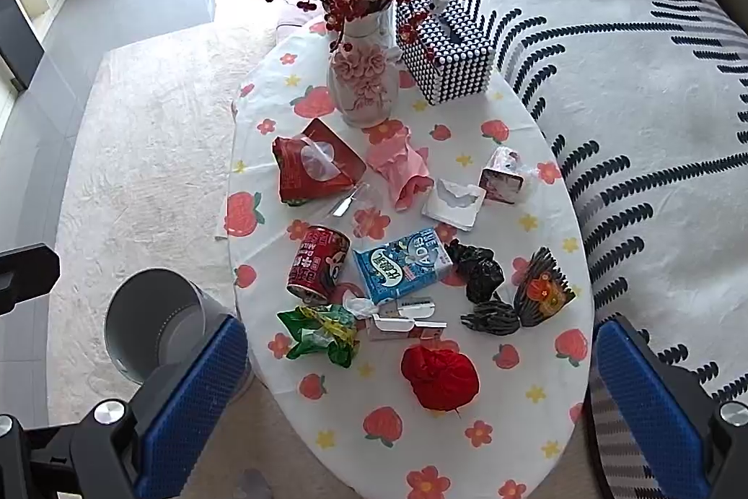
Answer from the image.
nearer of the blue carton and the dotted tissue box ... the blue carton
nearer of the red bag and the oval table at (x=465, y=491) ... the oval table
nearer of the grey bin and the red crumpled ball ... the red crumpled ball
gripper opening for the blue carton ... 7.4 centimetres
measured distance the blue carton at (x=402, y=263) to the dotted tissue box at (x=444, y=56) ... 33.8 centimetres
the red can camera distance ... 55.2 centimetres
